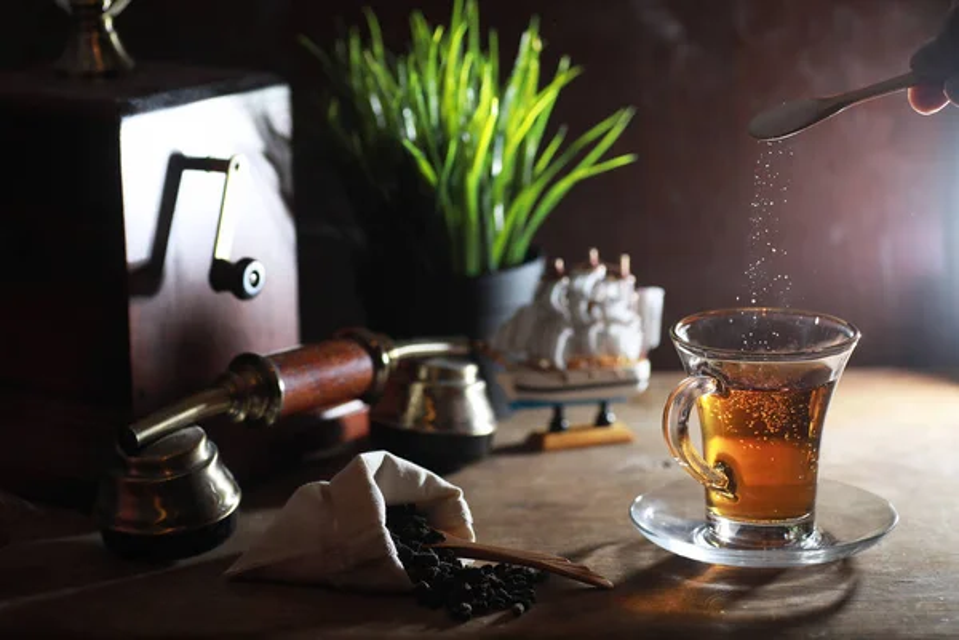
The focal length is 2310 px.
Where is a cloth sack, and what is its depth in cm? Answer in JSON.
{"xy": [354, 525], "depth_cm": 105.3}
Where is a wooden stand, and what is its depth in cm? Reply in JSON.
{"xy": [580, 432], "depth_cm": 125.0}
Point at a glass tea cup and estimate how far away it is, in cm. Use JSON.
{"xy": [756, 420], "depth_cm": 106.6}
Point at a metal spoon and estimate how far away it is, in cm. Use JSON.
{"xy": [819, 109], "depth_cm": 108.7}
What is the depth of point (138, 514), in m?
1.082
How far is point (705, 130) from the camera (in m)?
1.380
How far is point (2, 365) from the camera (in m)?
1.182
